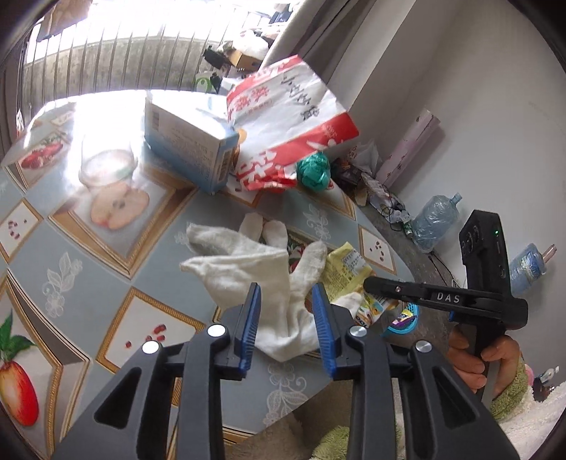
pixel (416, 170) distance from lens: 1451 millimeters.
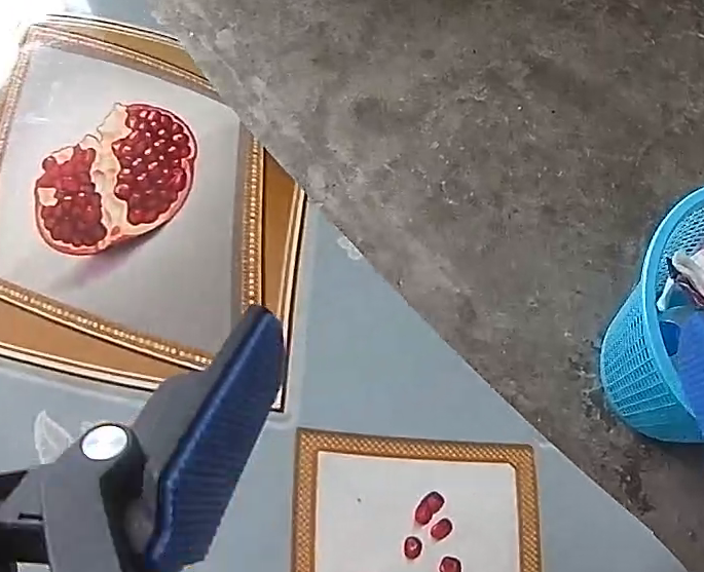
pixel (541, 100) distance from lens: 762 millimeters.
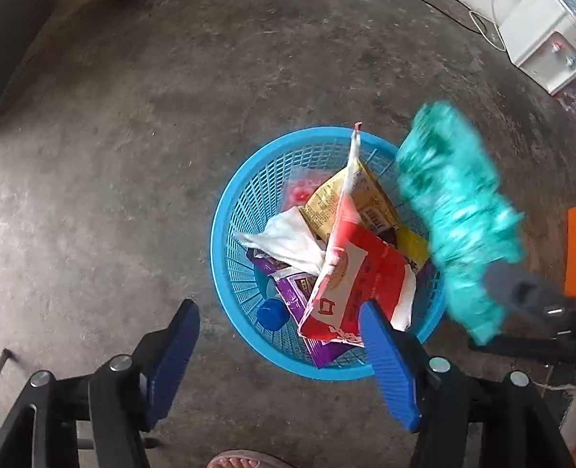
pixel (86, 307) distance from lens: 418 millimeters.
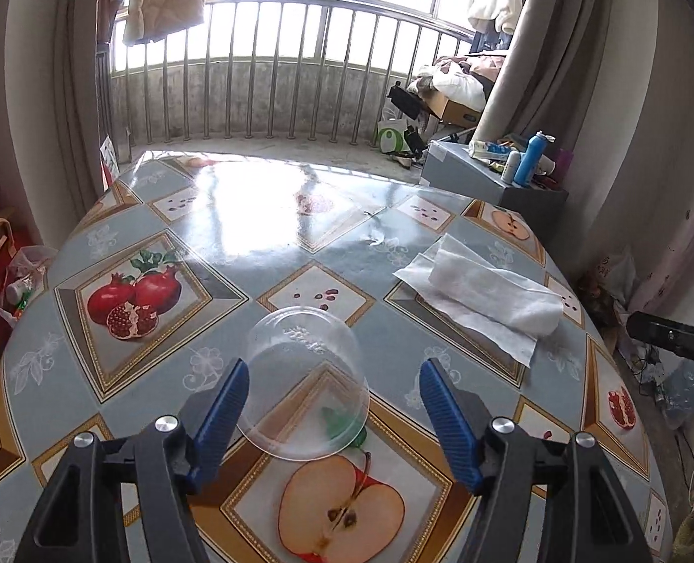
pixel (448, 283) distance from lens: 267 millimeters.
